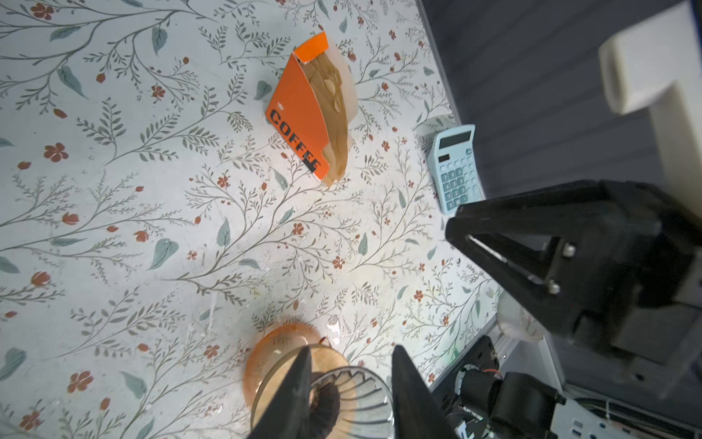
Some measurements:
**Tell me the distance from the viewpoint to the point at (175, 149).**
0.283m

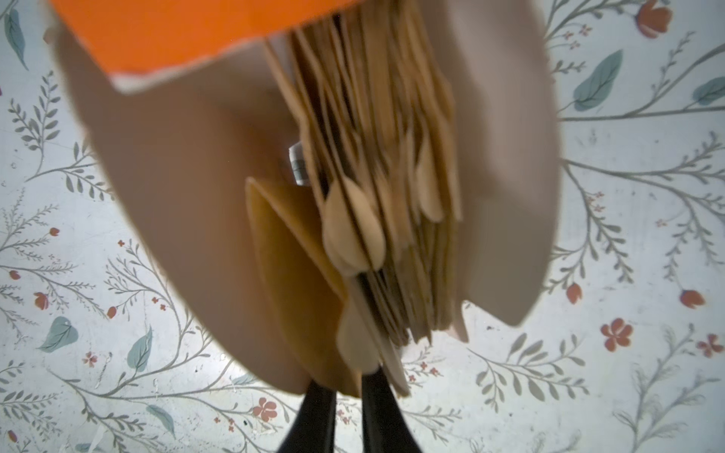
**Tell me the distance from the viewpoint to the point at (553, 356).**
0.143m

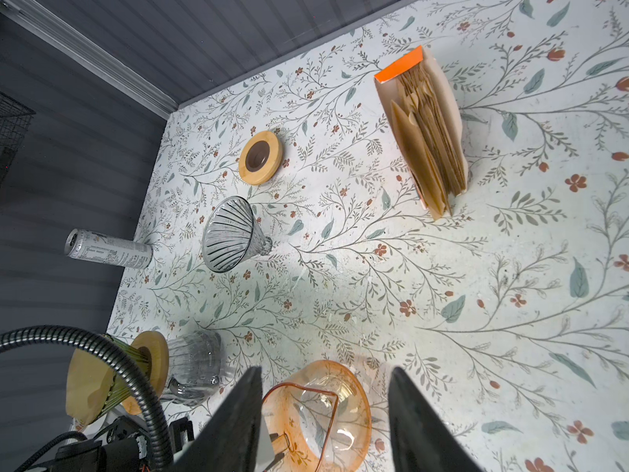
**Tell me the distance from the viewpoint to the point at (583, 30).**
0.278m

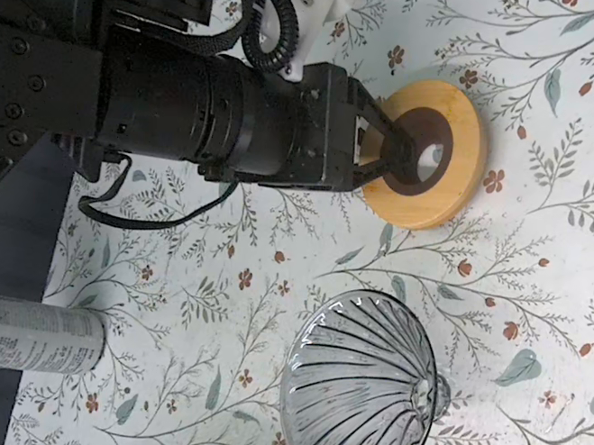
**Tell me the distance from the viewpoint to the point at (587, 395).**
0.326m

